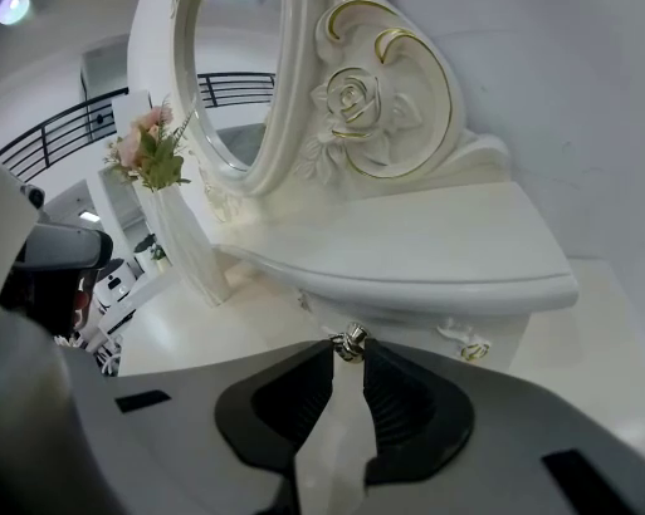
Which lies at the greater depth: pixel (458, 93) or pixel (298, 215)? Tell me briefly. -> Pixel (298, 215) sits farther back.
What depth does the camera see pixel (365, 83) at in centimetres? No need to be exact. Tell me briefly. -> About 12 centimeters from the camera.
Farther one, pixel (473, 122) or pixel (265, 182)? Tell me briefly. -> Pixel (265, 182), by depth.
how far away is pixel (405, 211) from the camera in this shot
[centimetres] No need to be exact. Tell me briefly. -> 13 centimeters from the camera.
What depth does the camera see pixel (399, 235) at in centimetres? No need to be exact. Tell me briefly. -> The depth is 10 centimeters.
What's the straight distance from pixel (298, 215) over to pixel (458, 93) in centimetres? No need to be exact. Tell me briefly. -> ~23 centimeters
